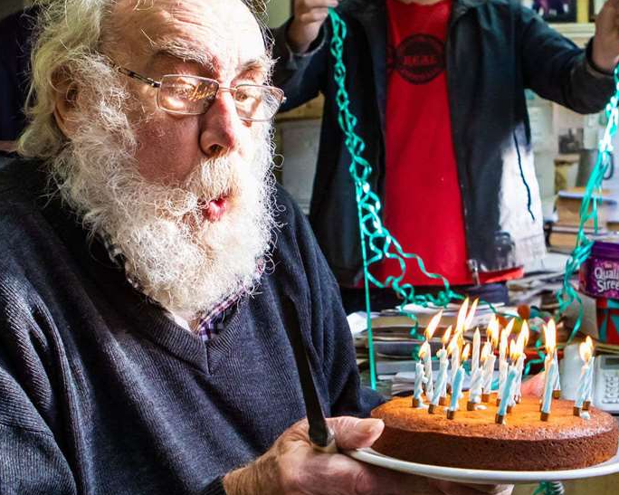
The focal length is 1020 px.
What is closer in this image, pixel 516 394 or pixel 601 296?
pixel 516 394

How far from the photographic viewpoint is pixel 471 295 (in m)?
2.56

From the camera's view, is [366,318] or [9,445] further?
[366,318]

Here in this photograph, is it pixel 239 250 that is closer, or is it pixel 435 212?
pixel 239 250

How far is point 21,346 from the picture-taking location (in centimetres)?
112

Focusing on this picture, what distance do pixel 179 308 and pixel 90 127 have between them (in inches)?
10.4

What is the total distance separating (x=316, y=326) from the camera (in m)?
1.51

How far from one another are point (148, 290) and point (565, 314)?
1.31 metres

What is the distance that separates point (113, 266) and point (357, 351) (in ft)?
3.26

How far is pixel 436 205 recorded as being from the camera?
8.71 feet

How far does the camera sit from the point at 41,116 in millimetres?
1426

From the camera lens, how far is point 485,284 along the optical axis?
2647mm

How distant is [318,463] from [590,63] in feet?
5.69

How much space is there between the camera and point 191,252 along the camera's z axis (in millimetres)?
1312

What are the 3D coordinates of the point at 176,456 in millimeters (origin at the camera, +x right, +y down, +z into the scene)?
(-154, 244, 1200)

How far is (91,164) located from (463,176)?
1493 mm

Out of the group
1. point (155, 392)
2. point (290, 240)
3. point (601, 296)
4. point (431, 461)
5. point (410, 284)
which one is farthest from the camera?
point (410, 284)

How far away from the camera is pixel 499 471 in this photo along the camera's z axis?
33.8 inches

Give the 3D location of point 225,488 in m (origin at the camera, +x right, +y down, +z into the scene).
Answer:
(-0.08, 0.23, 1.00)

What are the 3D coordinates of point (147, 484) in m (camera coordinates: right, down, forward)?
(-0.19, 0.28, 1.20)

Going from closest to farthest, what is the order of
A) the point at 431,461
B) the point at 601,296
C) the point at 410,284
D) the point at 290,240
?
the point at 431,461, the point at 290,240, the point at 601,296, the point at 410,284

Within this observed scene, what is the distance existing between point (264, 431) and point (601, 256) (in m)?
0.98

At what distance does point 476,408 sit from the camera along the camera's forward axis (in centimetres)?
101
